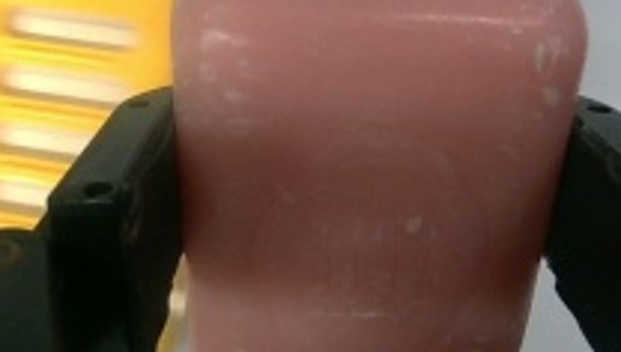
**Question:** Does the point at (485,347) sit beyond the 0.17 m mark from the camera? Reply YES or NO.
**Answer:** NO

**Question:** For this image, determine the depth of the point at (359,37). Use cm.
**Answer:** 6.8 cm or so.

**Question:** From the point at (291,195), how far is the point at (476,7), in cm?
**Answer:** Around 3.0 cm, point to point.

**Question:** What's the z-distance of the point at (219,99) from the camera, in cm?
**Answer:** Its depth is about 7.2 cm.

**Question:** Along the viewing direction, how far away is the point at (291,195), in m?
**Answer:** 0.077 m.

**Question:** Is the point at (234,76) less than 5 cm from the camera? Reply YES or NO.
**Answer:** NO

